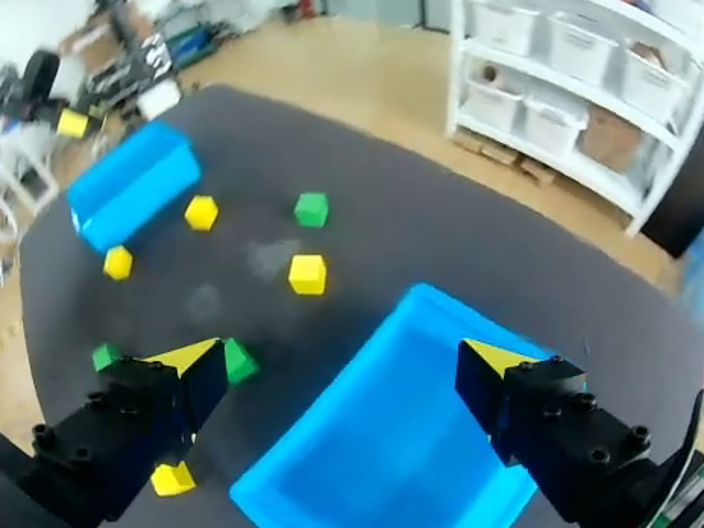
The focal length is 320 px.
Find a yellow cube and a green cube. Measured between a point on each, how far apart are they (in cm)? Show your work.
Yellow cube: pixel (307, 272), depth: about 32.1 cm
Green cube: pixel (240, 363), depth: about 26.7 cm
Offset across the image: about 9.9 cm
Depth offset = 32.1 - 26.7 = 5.4 cm
Total distance = sqrt(offset across the image^2 + depth offset^2) = sqrt(9.9^2 + 5.4^2) = 11.3 cm
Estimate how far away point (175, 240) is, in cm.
41.2
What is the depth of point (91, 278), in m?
0.385
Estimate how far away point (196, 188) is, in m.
0.475
